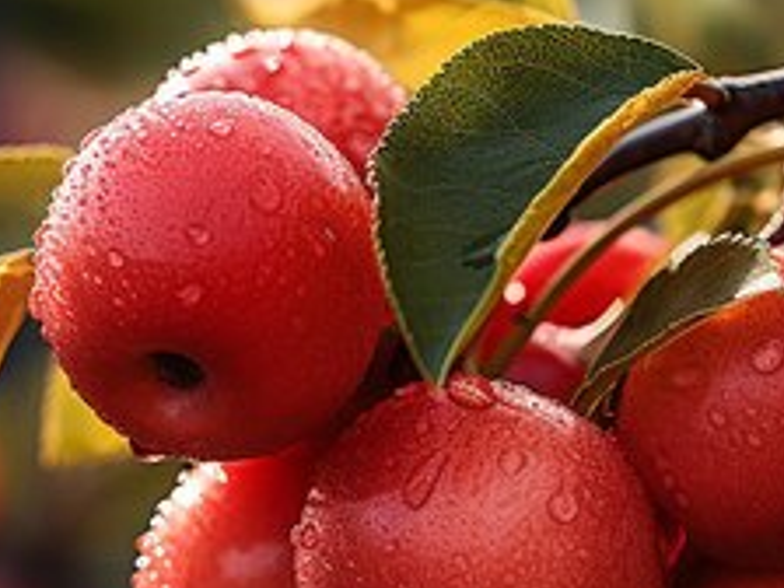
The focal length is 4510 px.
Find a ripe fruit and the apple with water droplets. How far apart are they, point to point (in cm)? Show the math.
Ripe fruit: pixel (211, 278), depth ≈ 58.3 cm
Apple with water droplets: pixel (477, 558), depth ≈ 58.5 cm
Difference across the image ≈ 5.0 cm
Depth difference = 58.5 - 58.3 = 0.2 cm
Distance = sqrt(difference across the image^2 + depth difference^2) = sqrt(5.0^2 + 0.2^2) = 5.0 cm
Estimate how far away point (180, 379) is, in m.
0.59
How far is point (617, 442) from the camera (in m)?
0.60
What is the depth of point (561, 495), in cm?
58.4
